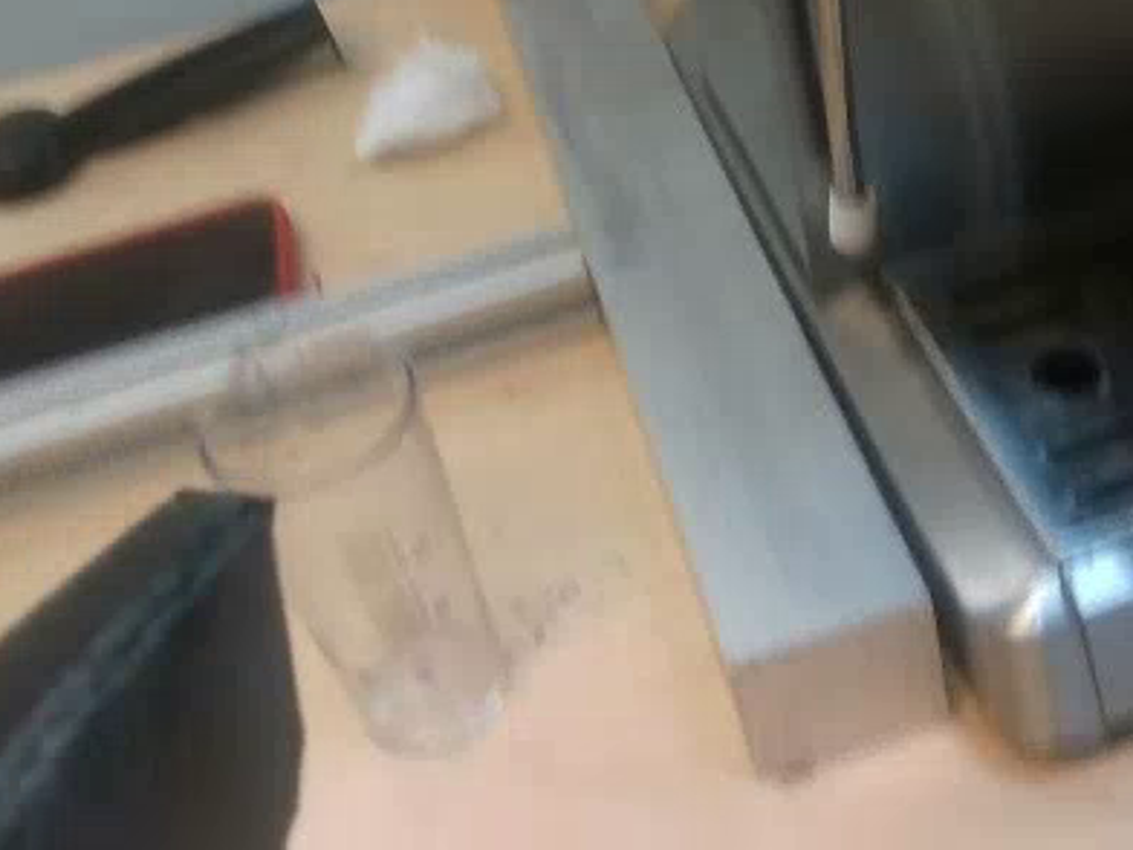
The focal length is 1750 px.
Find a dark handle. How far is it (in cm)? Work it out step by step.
Location: (232, 67)
Edge pixels: (67, 141), (320, 15)
Apparent span = sqrt((320 - 67)^2 + (141 - 15)^2) = 283 px
Physical span: about 11.2 cm
Distance = focal length * physical span / apparent span = 1750 * 11.2 / 283 = 69.3 cm
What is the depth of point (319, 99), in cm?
72.2
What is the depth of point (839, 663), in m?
0.421
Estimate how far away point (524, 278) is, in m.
0.566
